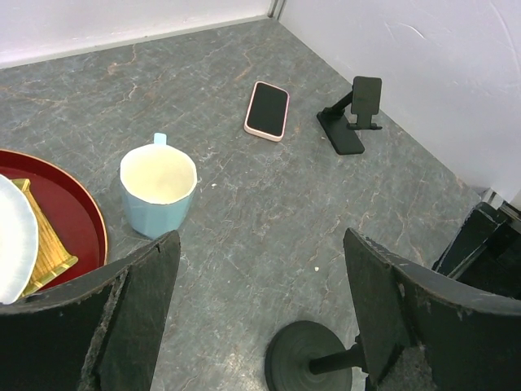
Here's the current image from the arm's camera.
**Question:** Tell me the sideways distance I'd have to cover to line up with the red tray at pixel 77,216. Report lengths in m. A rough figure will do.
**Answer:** Just about 0.24 m to the left.

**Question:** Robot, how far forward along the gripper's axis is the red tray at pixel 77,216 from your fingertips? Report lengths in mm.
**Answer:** It's 158 mm.

